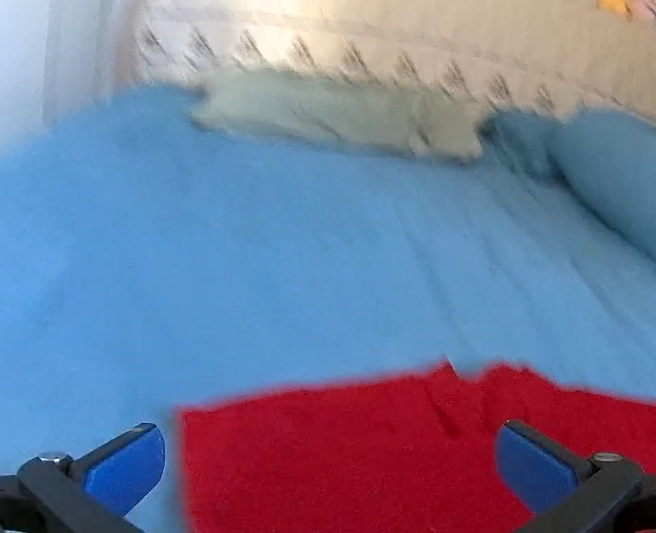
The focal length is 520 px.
How far is pixel 569,154 from where the picture was taken? -> Looking through the camera, pixel 569,154 is about 105.6 cm away.
I want to know how far pixel 124,136 is from the camera. -> The image puts pixel 124,136 at a depth of 87.3 cm.
How far from the camera would you say pixel 515,357 is? -> Pixel 515,357 lies at roughly 44.2 cm from the camera.
Pixel 452,125 and pixel 619,183: which one is nearer to the camera? -> Comparing pixel 452,125 with pixel 619,183, the nearer to the camera is pixel 619,183.
Tell me how far it is between pixel 452,125 and pixel 515,357. -> Taking depth into account, pixel 452,125 and pixel 515,357 are 85.3 cm apart.
